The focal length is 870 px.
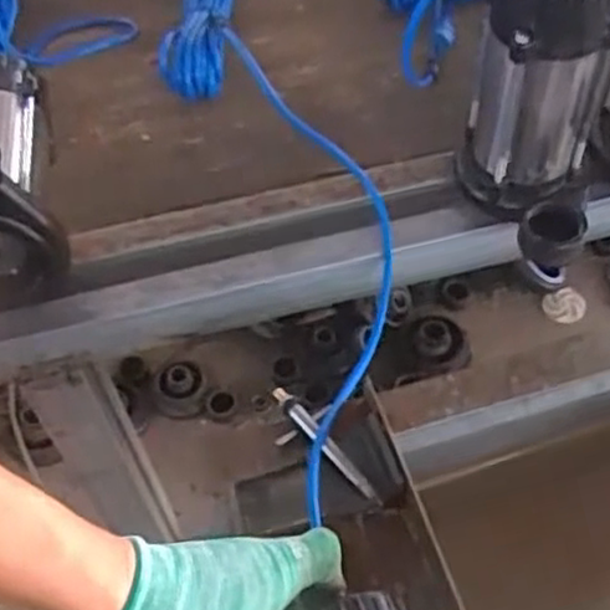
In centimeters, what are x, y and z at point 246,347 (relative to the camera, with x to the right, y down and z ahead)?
(-10.9, 8.1, 164.4)

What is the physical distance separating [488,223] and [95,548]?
49.2 cm

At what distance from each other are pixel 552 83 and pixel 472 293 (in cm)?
103.4

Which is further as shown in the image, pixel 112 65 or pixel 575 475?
pixel 112 65

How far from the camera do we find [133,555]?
1.480 feet

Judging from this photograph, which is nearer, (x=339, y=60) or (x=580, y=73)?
(x=580, y=73)

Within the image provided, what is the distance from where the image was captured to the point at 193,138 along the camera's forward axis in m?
0.877

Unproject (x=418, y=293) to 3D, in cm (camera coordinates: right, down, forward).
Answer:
(22.1, -2.0, 168.9)

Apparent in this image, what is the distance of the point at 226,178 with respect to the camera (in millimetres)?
831

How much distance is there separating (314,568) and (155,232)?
399mm

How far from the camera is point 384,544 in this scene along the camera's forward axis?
60.9 centimetres

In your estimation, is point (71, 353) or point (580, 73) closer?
point (580, 73)

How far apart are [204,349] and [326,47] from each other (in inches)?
31.92

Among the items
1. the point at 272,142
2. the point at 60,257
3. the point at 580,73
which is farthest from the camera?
the point at 272,142

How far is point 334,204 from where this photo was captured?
82.1 cm

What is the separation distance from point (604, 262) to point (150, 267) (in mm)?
1210

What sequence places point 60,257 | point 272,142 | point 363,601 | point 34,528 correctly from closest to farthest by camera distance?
point 34,528 → point 363,601 → point 60,257 → point 272,142

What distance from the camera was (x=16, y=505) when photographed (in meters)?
0.417

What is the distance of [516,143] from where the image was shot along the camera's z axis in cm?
71.4

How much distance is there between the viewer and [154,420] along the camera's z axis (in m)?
1.550

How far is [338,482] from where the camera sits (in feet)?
2.086

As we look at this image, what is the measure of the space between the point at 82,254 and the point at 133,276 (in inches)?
1.95

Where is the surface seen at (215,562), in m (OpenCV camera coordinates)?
(-0.048, 0.139, 0.462)
